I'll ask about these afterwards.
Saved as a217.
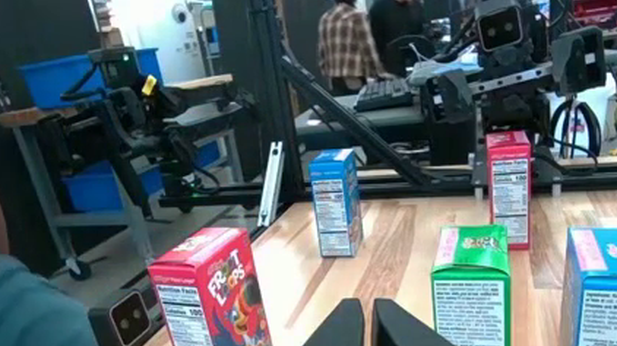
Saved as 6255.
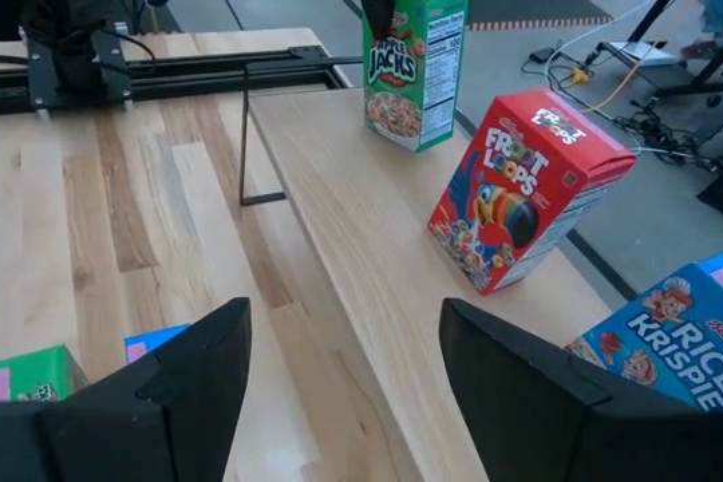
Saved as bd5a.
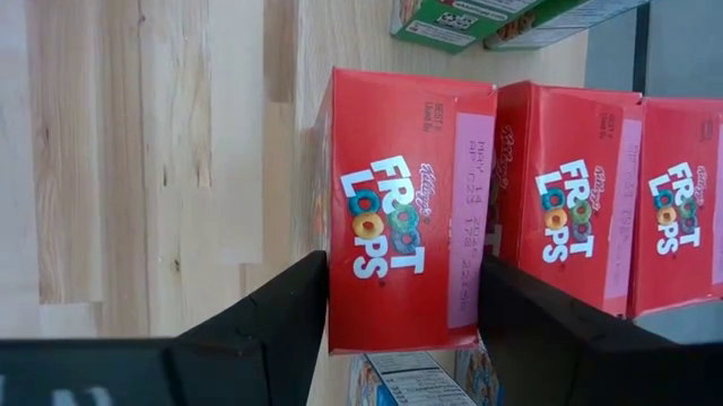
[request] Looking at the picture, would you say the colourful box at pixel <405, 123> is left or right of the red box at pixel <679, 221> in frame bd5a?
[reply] Left
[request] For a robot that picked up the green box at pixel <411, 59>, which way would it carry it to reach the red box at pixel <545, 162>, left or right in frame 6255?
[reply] Right
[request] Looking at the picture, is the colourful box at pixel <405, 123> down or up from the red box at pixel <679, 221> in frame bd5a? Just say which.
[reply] Up
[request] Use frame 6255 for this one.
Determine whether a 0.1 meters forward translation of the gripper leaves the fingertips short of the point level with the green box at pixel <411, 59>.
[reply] Yes
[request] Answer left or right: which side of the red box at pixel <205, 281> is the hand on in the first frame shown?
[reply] Right
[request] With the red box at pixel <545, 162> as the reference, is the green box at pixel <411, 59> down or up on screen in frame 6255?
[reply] Up
